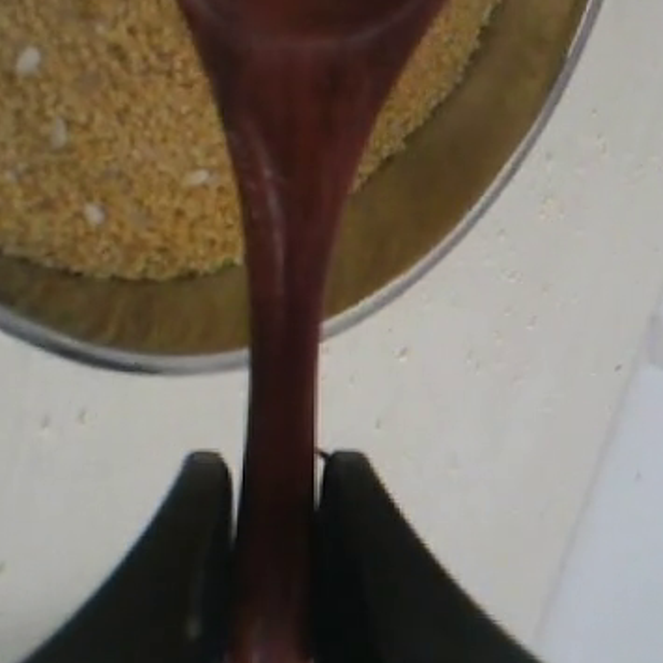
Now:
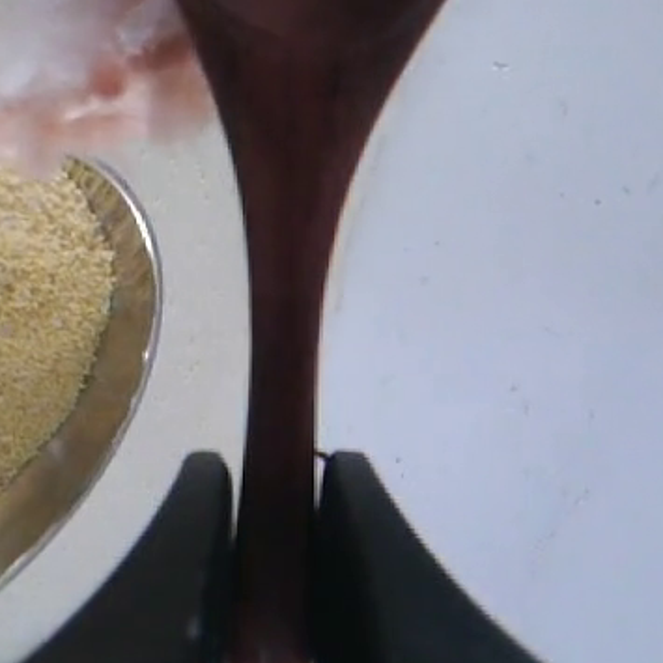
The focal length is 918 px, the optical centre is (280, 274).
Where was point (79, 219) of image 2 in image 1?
out of view
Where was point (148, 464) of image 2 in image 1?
[482, 332]
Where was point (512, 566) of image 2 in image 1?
out of view
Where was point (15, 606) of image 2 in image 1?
hidden
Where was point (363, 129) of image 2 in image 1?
moved
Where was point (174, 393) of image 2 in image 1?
[525, 232]
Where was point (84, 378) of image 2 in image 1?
[484, 27]
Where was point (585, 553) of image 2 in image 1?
out of view
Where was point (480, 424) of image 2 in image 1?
out of view
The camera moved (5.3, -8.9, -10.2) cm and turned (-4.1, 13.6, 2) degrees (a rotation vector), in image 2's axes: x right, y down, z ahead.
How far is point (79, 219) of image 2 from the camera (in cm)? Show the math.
Match in image 1: out of view, so can't triangulate
Depth by eye ≈ 24.3 cm
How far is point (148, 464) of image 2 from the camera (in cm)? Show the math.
Match in image 1: (482, 332)
Lens distortion: small
With the camera's turn undone = (482, 332) rotated by (4.1, -13.6, -2) degrees = (261, 262)
Parallax in y = 262 - 464 = -202 px
Pixels from centre = 262 - 274 = -12 px
Depth = (focal length · move down - pixels from centre · move ahead) / parallax = (918 · (-8.9) - (-12) · (-10.2)) / (-202) = (-8170.2 - 122.4) / (-202) = -8292.6 / (-202) = 41.1 cm
